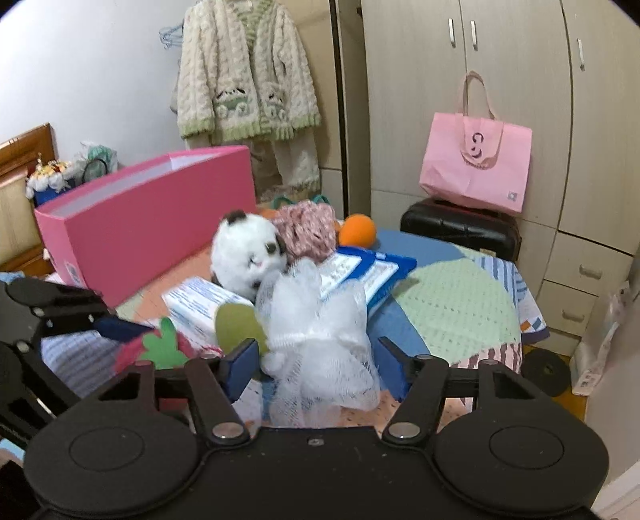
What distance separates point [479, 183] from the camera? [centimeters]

Somewhere near 70.0 cm.

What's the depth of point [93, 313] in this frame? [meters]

Its depth is about 0.165 m.

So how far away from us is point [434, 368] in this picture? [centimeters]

9.1 cm.

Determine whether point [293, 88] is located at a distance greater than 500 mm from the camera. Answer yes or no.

Yes

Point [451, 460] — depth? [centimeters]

The depth is 4.5 cm.

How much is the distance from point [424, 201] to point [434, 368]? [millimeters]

Close to 873 mm.

